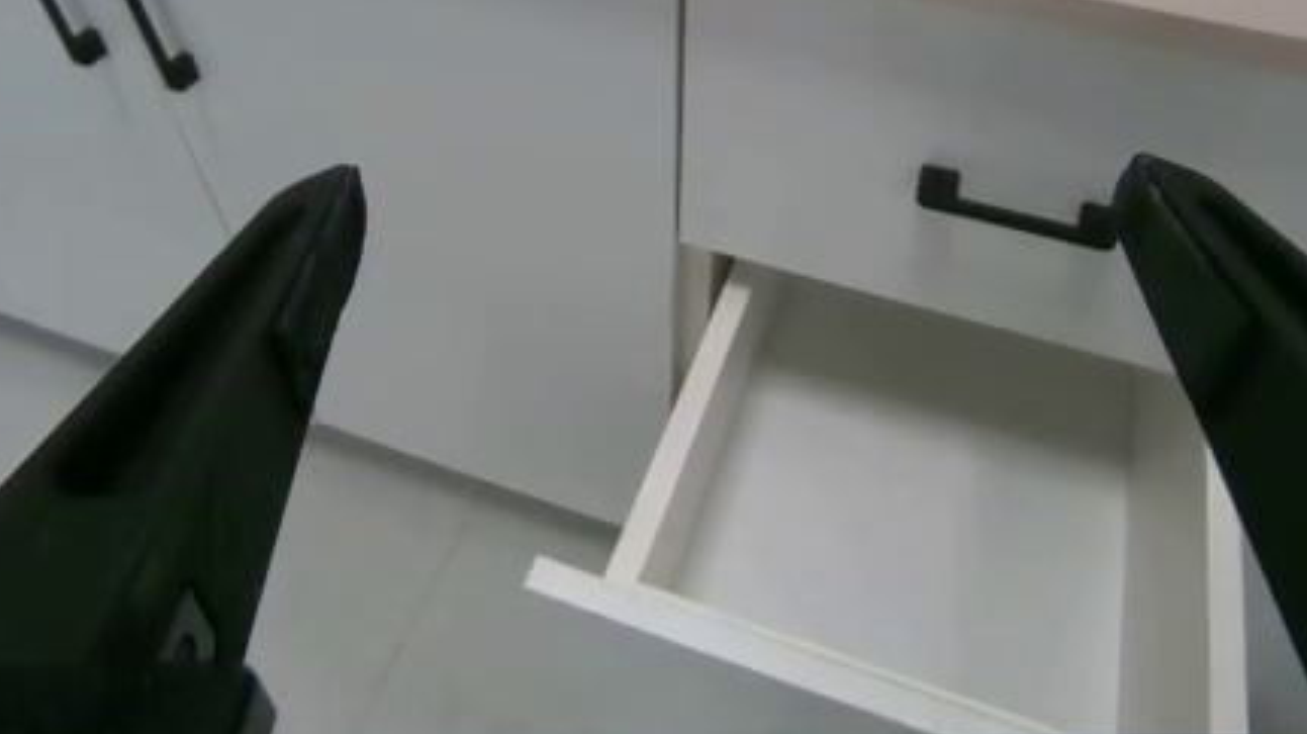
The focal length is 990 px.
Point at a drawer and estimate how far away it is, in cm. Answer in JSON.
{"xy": [932, 535], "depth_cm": 68.7}
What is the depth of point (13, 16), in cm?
68.6
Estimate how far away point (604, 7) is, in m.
0.512
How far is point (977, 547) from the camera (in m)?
0.683
